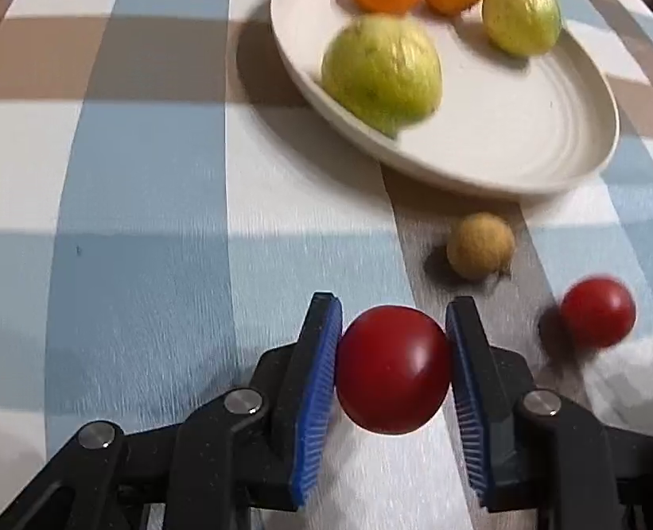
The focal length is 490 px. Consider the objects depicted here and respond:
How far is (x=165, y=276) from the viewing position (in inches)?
6.35

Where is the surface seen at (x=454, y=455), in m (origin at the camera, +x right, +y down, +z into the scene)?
(0.041, 0.066, 0.154)

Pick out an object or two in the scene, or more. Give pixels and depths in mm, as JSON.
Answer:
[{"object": "checked worktop", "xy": [9, 179], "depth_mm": 160}, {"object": "big yellow-green fruit", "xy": [381, 74], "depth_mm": 169}, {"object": "red tomato", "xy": [393, 369], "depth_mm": 109}, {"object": "small tan fruit", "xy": [480, 246], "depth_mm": 170}, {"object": "cream plate", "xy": [566, 155], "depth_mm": 228}]

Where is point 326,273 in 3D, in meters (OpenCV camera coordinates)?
(0.000, 0.003, 0.176)

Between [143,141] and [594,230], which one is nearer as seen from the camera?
[143,141]

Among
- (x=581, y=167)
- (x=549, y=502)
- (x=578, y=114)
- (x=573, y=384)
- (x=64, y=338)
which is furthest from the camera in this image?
(x=578, y=114)

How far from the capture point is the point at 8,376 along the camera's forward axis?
0.432 feet

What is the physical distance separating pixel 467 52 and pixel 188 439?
25.4 centimetres

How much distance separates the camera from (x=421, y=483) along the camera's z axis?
0.15 m

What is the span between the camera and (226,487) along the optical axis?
0.223ft

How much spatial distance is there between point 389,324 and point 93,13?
0.22m

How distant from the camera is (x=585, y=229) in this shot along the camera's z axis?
0.21m

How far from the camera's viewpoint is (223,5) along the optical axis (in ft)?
0.76

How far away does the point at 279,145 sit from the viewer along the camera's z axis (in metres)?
0.20

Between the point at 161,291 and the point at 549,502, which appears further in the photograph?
the point at 161,291

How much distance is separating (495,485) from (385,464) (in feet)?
0.27

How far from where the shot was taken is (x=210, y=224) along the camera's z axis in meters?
0.17

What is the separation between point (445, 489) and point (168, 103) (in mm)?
183
